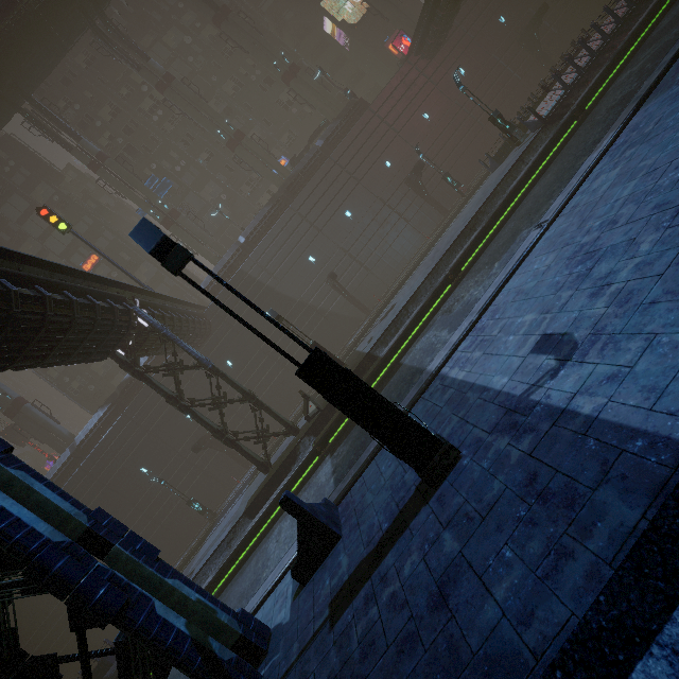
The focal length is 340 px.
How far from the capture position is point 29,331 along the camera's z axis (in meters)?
11.3

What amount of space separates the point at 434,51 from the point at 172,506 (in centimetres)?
4832

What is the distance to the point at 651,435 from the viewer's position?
2713 millimetres

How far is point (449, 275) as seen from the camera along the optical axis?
51.2 feet

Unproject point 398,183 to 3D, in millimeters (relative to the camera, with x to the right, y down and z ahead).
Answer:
(5588, -14851, 32219)

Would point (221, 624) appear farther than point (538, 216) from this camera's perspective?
No

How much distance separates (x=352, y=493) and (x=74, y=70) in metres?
57.7

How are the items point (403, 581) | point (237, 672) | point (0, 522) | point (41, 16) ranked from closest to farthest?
point (403, 581) < point (0, 522) < point (237, 672) < point (41, 16)

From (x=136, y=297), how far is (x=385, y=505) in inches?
770

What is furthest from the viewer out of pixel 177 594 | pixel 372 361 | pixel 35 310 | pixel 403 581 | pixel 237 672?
pixel 372 361

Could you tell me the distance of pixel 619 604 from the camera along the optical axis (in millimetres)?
2188

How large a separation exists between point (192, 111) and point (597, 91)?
115 feet

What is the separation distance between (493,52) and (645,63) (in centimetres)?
2600

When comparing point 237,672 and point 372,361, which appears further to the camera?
point 372,361

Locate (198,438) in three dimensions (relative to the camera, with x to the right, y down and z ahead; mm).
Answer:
(-12791, 9026, 30891)

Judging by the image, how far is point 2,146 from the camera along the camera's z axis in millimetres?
40125

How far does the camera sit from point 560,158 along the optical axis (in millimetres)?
15070

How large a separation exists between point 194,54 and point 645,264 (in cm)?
5501

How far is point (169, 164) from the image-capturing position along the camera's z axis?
136ft

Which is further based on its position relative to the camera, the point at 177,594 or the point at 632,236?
the point at 177,594

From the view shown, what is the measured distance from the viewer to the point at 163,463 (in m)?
30.9

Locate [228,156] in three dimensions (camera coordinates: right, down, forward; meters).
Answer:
(-13.71, -22.62, 41.97)

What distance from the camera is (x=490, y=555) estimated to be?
3.24m
